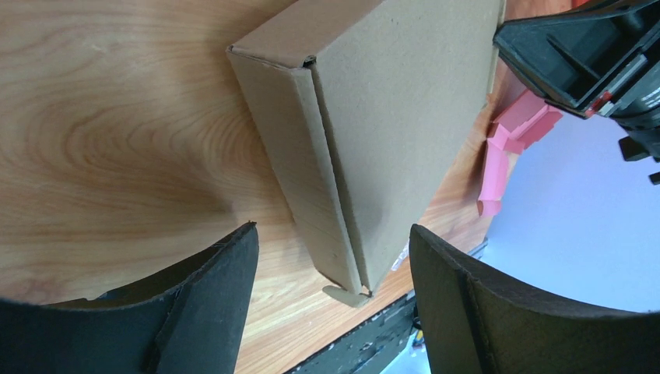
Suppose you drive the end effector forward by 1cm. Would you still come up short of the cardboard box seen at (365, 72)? yes
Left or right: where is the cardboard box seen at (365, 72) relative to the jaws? right
